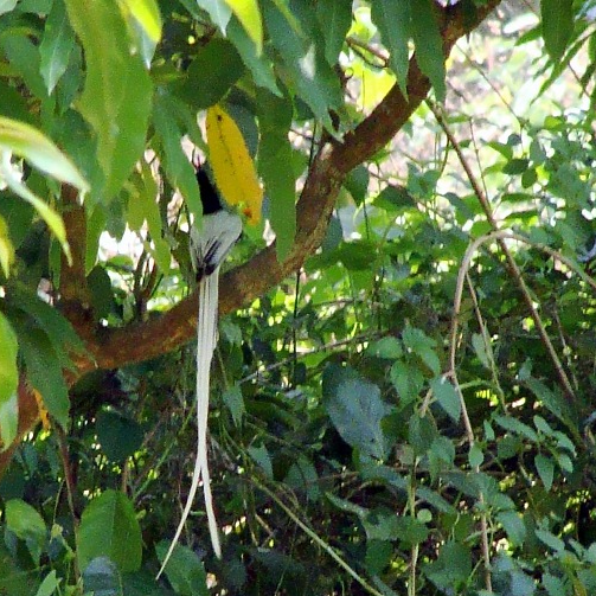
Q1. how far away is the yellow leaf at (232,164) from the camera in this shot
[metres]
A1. 1.494m

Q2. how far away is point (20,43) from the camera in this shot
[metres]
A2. 1.155m

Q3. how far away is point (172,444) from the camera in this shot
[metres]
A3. 1.794m

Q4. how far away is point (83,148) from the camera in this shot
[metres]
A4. 1.175m

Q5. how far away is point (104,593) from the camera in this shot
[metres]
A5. 1.584m

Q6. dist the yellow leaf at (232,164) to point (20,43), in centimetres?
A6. 37.5cm

